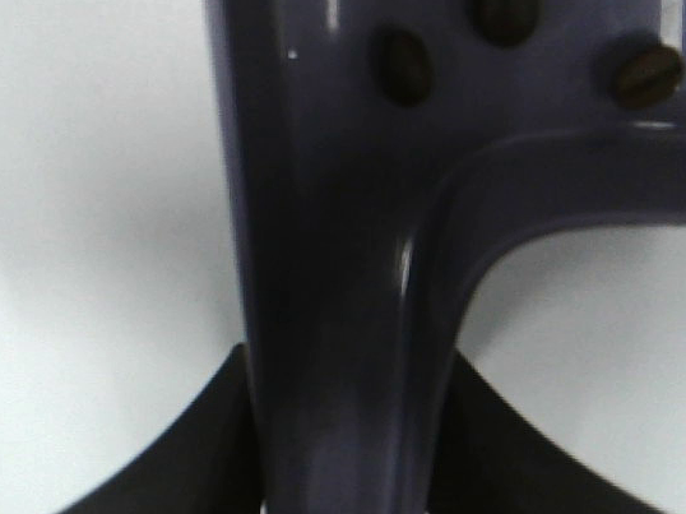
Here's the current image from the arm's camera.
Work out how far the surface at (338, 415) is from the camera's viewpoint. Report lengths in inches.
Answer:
Approximately 4.8in
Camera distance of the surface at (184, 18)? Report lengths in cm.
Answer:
Approximately 9.0cm
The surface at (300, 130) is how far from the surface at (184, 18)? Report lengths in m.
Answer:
Approximately 0.023m
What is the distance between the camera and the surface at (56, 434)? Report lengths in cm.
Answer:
Approximately 14.8cm
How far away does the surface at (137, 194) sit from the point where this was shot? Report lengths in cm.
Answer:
Approximately 10.8cm
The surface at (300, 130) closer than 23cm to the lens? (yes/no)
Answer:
Yes
